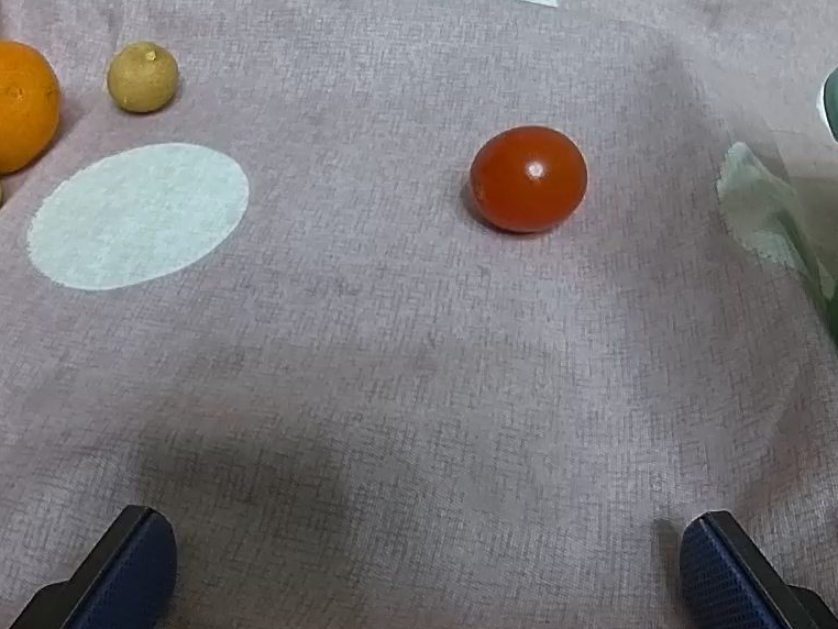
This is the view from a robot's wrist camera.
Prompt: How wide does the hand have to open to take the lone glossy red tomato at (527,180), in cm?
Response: Around 3.2 cm.

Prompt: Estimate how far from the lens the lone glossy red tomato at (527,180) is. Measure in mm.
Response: Around 170 mm.

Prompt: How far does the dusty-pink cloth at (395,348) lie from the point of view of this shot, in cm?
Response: Around 15.3 cm.

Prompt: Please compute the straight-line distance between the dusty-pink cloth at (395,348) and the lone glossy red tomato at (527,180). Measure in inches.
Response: Around 2.2 in.

